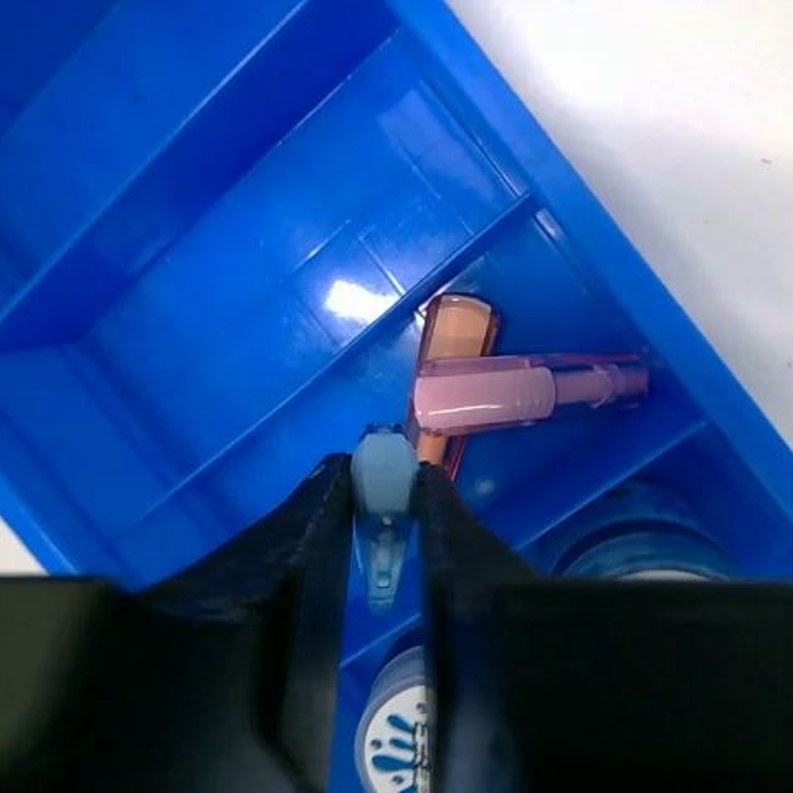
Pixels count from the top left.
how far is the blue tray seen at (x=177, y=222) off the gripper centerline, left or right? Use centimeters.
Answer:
8.4 to the left
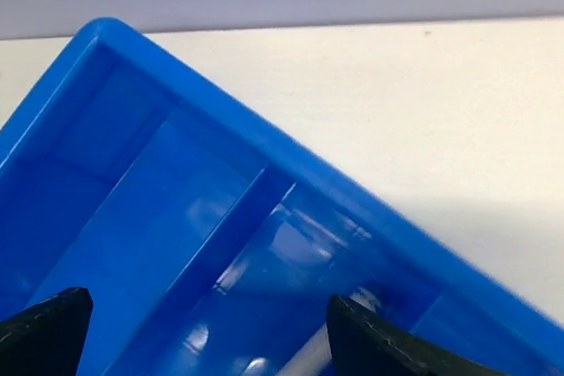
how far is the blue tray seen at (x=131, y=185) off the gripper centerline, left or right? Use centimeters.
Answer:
4.6 to the left
